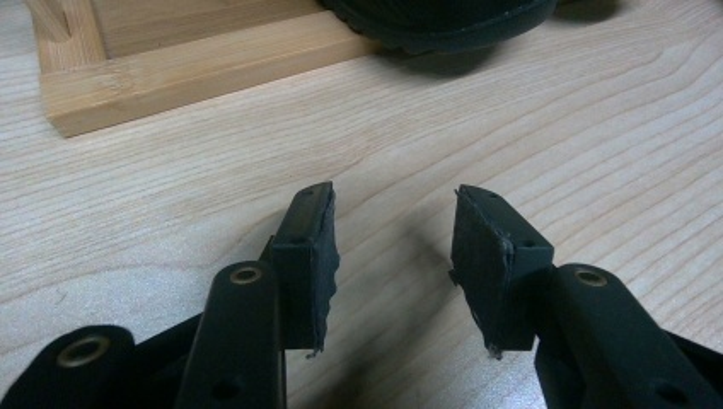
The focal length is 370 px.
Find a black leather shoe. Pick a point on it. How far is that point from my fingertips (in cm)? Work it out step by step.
Where the fingertips would meet: pixel (393, 229), depth ≈ 11.4 cm
Black leather shoe: pixel (447, 26), depth ≈ 12.3 cm
Ahead = object depth - fingertip depth = 12.3 - 11.4 = 0.9 cm
Right of the fingertips ≈ 1.9 cm
Down from the fingertips ≈ -6.7 cm
Total distance = sqrt(ahead^2 + right^2 + down^2) = sqrt(0.9^2 + 1.9^2 + (-6.7)^2) = 7.0 cm
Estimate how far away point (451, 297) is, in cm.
10.7
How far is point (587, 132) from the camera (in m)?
0.145
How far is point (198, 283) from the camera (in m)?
0.103
